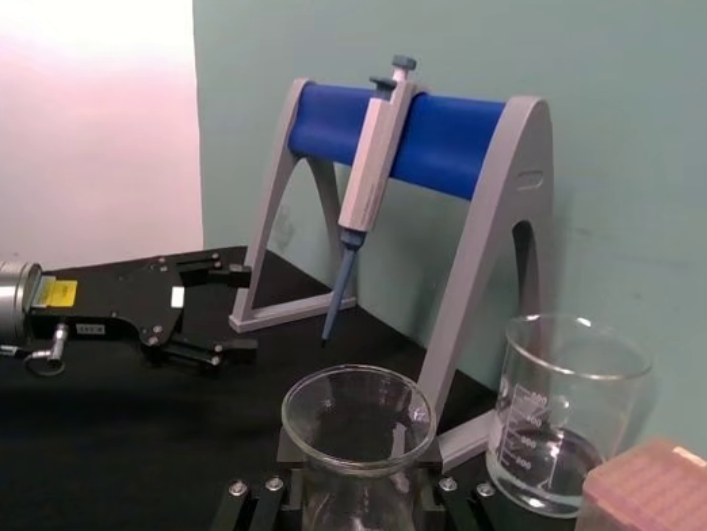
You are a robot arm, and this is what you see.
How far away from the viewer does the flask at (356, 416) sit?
17.6 centimetres
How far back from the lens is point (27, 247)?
96.4 centimetres
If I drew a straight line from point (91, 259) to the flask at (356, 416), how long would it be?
100.0 centimetres
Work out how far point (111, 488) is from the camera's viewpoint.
36.2 centimetres
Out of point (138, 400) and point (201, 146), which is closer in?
point (138, 400)
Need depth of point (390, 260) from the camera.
62.7 centimetres
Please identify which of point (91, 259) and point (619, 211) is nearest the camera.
point (619, 211)
